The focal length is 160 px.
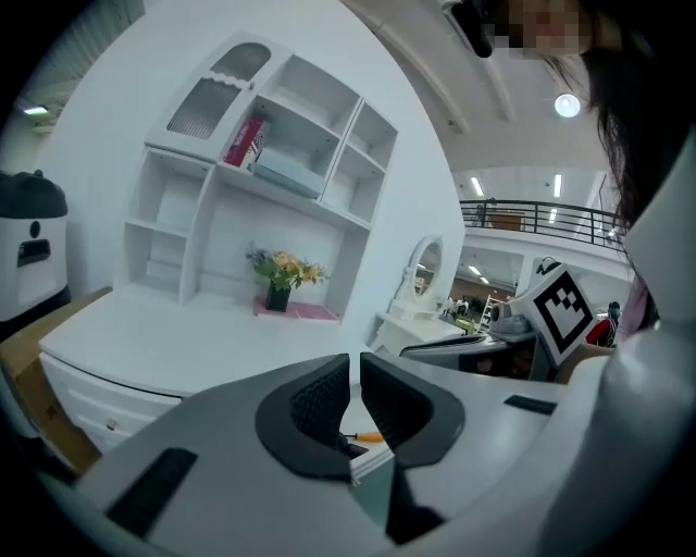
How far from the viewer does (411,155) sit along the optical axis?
1.152 meters

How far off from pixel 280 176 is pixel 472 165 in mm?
5373

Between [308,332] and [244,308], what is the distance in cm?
29.9

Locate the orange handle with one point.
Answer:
(372,437)

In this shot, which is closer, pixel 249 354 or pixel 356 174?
pixel 249 354

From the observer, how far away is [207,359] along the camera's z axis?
29.0 centimetres

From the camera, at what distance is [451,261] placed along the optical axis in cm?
201.8

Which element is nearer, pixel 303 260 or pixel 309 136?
pixel 309 136

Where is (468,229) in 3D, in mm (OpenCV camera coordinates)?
(3069, -1231, 3673)

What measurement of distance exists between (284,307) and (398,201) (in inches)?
42.86

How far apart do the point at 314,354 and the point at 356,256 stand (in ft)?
1.715

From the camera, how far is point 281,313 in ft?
2.244

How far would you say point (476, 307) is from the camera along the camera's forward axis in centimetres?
587.8

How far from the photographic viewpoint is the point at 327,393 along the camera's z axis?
0.257ft

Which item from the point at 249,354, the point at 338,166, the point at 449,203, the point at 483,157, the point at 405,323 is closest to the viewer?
the point at 249,354

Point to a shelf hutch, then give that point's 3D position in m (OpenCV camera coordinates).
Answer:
(248, 178), at (-0.372, -0.353, 0.488)

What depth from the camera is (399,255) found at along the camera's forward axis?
133.0 cm

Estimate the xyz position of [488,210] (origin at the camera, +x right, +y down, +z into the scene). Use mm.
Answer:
(3944, -1875, 3686)

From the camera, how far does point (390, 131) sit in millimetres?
754
